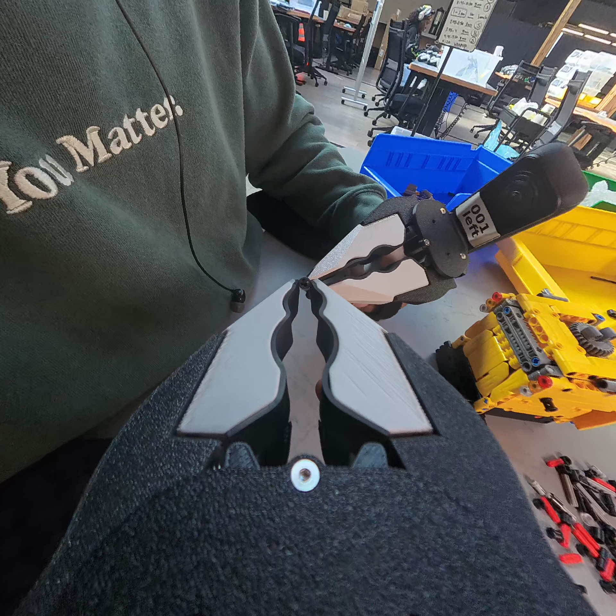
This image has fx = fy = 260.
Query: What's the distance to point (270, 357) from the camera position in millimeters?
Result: 85 mm
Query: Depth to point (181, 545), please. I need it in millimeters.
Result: 43 mm
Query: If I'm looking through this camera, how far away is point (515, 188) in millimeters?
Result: 178 mm
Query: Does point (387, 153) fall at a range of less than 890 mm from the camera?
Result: yes
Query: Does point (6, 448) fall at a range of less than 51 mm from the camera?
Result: no
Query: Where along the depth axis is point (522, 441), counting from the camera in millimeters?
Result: 244 mm
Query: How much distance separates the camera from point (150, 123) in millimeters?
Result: 152 mm
